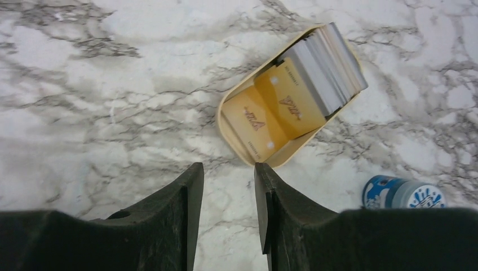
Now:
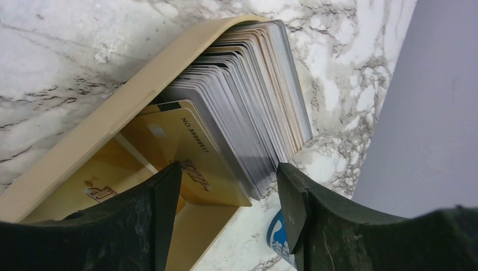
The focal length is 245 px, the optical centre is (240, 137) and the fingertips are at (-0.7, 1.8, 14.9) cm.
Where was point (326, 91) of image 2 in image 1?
[401, 85]
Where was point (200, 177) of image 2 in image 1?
[295, 108]
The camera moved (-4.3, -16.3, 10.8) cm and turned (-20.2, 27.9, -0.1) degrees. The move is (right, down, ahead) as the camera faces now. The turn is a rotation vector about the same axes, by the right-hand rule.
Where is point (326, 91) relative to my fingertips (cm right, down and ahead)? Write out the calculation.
Match in image 1: (401, 85)
Lens distortion: small
Corrected for the turn = (401, 85) rotated by (20.2, -27.9, 0.1) degrees = (273, 1)
Shift in y = 1 - 91 = -90 px
Pixels from centre = 1 - 137 = -136 px
Depth = (focal length * move down - pixels from centre * move ahead) / shift = (245 * (-16.3) - (-136) * 10.8) / (-90) = (-3993.5 - (-1468.8)) / (-90) = -2524.7 / (-90) = 28.1 cm
Right of the camera = (x - centre x) * depth / focal length = (326 - 240) * 28.1 / 245 = 9.9 cm
Down from the camera = (y - centre y) * depth / focal length = (91 - 137) * 28.1 / 245 = -5.3 cm
Offset = (right, down, depth) - fingertips = (9.9, -5.3, 28.1) - (-0.7, 1.8, 14.9) = (10.6, -7.1, 13.2) cm
Would closing now pinch that exact spot? no
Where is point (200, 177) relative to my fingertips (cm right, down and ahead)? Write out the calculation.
Match in image 1: (295, 108)
Lens distortion: small
Corrected for the turn = (295, 108) rotated by (20.2, -27.9, 0.1) degrees = (171, 10)
Shift in y = 10 - 177 = -167 px
Pixels from centre = 10 - 137 = -127 px
Depth = (focal length * move down - pixels from centre * move ahead) / shift = (245 * (-16.3) - (-127) * 10.8) / (-167) = (-3993.5 - (-1371.6)) / (-167) = -2621.9 / (-167) = 15.7 cm
Right of the camera = (x - centre x) * depth / focal length = (200 - 240) * 15.7 / 245 = -2.6 cm
Down from the camera = (y - centre y) * depth / focal length = (177 - 137) * 15.7 / 245 = 2.6 cm
Offset = (right, down, depth) - fingertips = (-2.6, 2.6, 15.7) - (-0.7, 1.8, 14.9) = (-1.9, 0.8, 0.8) cm
Would closing now pinch that exact spot? maybe
